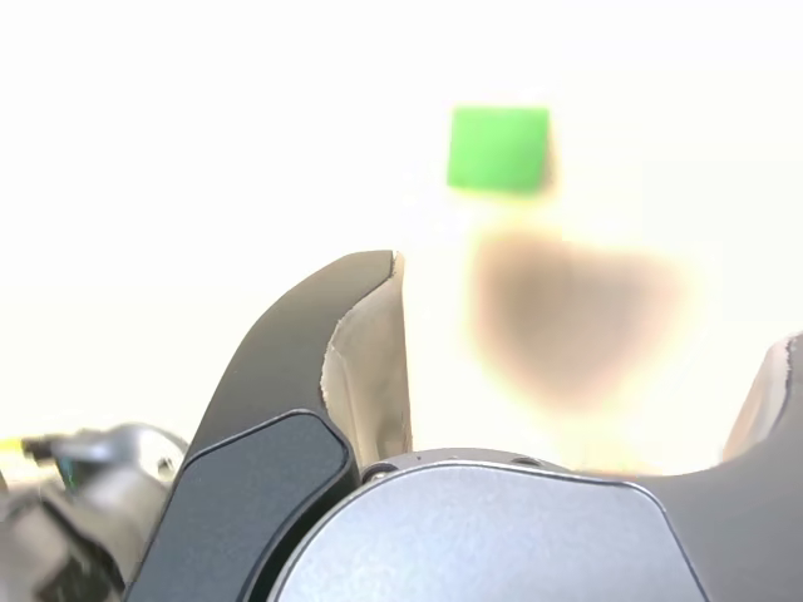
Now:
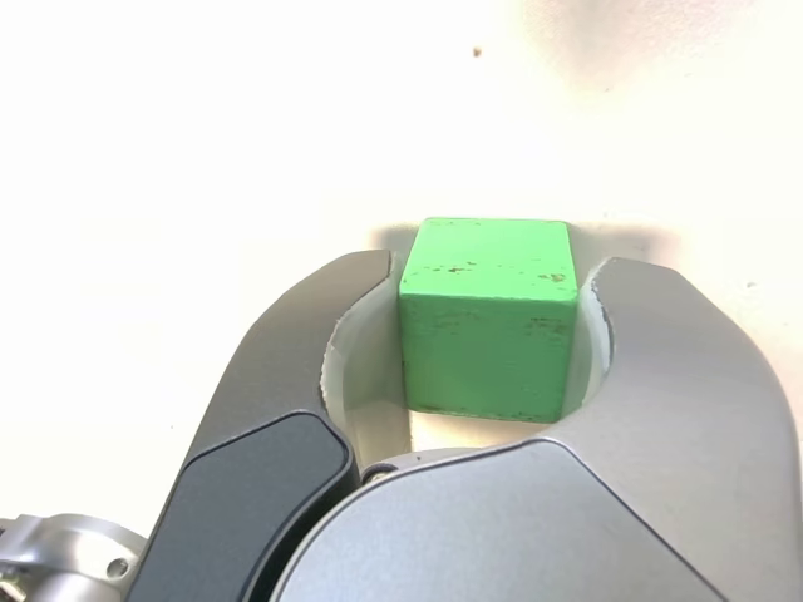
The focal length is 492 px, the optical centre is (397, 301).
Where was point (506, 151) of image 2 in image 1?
[507, 49]
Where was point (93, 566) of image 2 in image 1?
[155, 457]
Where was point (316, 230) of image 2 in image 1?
[390, 112]
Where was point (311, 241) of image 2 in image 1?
[386, 120]
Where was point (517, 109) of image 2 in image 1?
[513, 23]
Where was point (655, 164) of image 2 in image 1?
[589, 51]
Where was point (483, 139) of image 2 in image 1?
[494, 42]
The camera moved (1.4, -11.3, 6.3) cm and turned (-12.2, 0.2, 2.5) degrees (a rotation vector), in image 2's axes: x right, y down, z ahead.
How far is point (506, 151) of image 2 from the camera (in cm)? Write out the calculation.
In image 1: (507, 49)
Lens distortion: small
Corrected for the turn = (507, 49) rotated by (12.2, -0.2, -2.5) degrees = (506, -107)
Shift in y = -107 - 151 = -258 px
Pixels from centre = -107 - 301 = -408 px
Depth = (focal length · move down - pixels from centre · move ahead) / shift = (492 · (-11.3) - (-408) · 6.3) / (-258) = (-5559.6 - (-2570.4)) / (-258) = -2989.2 / (-258) = 11.6 cm
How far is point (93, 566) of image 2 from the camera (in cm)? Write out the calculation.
In image 1: (155, 457)
Lens distortion: small
Corrected for the turn = (155, 457) rotated by (12.2, -0.2, -2.5) degrees = (168, 357)
Shift in y = 357 - 566 = -209 px
Pixels from centre = 357 - 301 = 56 px
Depth = (focal length · move down - pixels from centre · move ahead) / shift = (492 · (-11.3) - 56 · 6.3) / (-209) = (-5559.6 - 352.8) / (-209) = -5912.4 / (-209) = 28.3 cm
